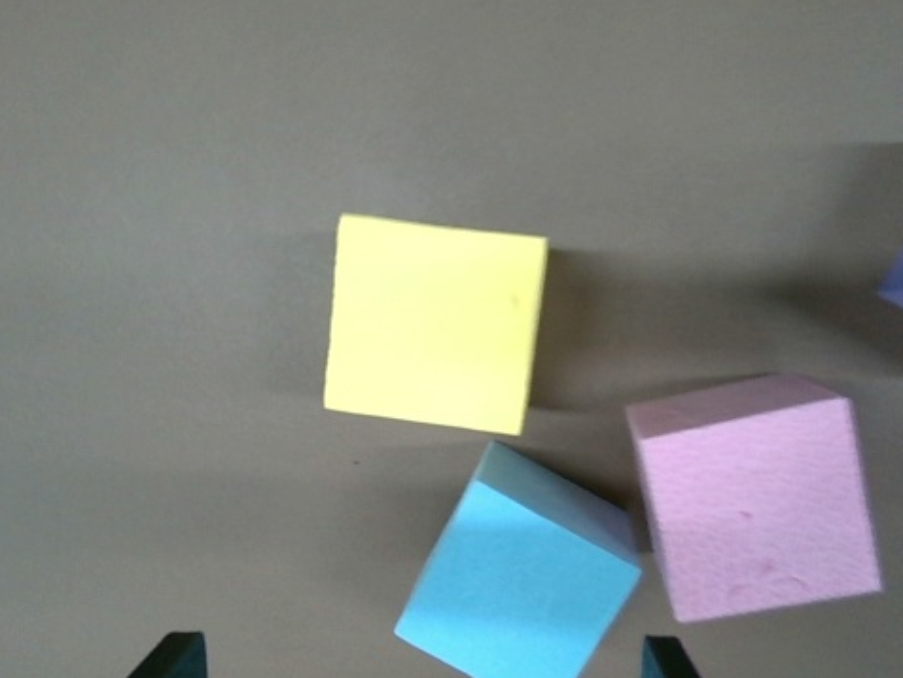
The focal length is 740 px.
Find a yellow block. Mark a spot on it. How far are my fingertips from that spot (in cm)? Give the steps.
Where the fingertips would meet: pixel (423, 677), depth ≈ 16.4 cm
Yellow block: pixel (436, 305), depth ≈ 22.0 cm
Ahead = object depth - fingertip depth = 22.0 - 16.4 = 5.6 cm
Right of the fingertips ≈ 0.0 cm
Down from the fingertips ≈ -9.0 cm
Straight-line distance = √(ahead² + right² + down²) = √(5.6² + 0.0² + (-9.0)²) = 10.6 cm
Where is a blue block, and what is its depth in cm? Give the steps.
Position in the image: (532, 567)
Edges: (441, 537), (608, 627)
Size in pixels = √((608 - 441)² + (627 - 537)²) = 190 px
Physical size ≈ 5.9 cm
Depth = focal length × physical size / size in pixels = 740 × 5.9 / 190 = 23.0 cm
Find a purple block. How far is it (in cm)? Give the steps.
Position in the image: (752, 476)
Edges: (649, 513), (862, 477)
Size in pixels = √((862 - 649)² + (513 - 477)²) = 216 px
Physical size ≈ 6.1 cm
Depth = focal length × physical size / size in pixels = 740 × 6.1 / 216 = 20.9 cm
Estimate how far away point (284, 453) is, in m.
0.296
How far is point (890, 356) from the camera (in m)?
0.263
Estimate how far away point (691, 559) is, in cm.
22.0
